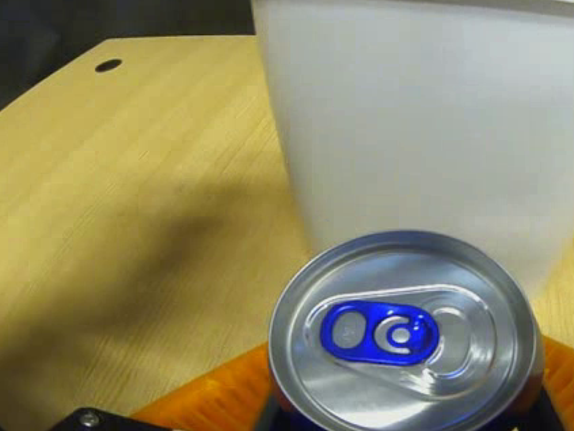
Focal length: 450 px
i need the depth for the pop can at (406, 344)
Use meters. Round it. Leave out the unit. 0.10
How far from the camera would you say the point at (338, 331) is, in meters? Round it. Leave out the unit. 0.11
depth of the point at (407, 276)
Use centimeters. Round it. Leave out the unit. 11
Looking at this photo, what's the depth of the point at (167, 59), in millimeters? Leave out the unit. 676
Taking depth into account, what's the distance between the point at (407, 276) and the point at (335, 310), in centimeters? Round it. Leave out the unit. 2
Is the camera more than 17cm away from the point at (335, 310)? no
